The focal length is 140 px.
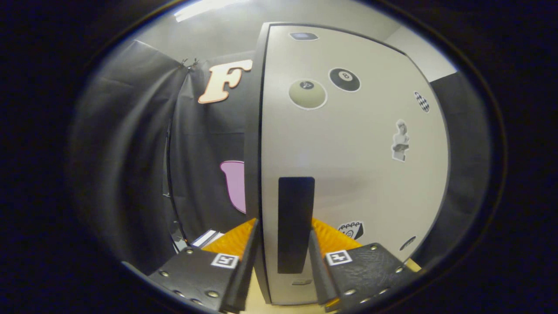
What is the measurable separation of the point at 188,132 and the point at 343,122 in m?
0.716

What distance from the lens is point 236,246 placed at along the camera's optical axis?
8.7 centimetres

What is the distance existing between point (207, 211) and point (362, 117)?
0.741m

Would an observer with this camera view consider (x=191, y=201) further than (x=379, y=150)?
Yes

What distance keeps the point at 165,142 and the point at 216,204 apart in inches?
19.35

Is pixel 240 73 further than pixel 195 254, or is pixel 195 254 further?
pixel 240 73

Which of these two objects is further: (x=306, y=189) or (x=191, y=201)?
(x=191, y=201)

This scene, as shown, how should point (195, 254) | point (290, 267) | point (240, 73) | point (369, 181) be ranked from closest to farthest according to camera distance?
point (195, 254) < point (290, 267) < point (369, 181) < point (240, 73)

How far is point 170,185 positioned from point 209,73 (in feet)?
2.518

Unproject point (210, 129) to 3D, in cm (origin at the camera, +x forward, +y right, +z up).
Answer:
(60.1, -33.6, 18.1)

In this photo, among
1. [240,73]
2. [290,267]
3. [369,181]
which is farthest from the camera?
[240,73]

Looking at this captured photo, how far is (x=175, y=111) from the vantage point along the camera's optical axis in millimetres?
600

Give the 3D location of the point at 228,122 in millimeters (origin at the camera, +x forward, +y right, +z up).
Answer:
(599, -243, 209)

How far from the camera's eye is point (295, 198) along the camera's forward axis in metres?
0.121

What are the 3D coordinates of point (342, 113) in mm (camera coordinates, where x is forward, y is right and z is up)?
(159, 77, 71)

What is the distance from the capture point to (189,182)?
23.88 inches

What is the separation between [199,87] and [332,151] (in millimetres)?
829

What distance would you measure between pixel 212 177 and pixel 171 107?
1.836 feet

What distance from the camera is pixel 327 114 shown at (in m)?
0.158

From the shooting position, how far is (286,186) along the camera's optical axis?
121 millimetres

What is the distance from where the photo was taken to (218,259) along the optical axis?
61 millimetres

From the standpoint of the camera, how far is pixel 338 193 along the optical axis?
15.8 cm

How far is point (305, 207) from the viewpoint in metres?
0.120
